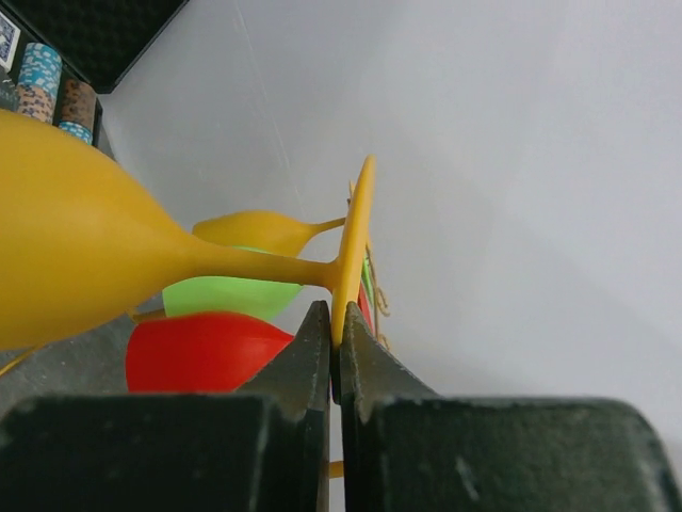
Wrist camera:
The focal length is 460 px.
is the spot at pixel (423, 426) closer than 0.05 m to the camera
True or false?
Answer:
true
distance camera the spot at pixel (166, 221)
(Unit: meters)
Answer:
0.142
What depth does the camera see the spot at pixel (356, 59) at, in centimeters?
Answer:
63.2
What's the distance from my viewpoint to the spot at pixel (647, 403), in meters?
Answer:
0.653
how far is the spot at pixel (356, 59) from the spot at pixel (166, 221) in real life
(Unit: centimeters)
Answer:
56.0
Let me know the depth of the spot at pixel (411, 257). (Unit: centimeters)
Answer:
67.0
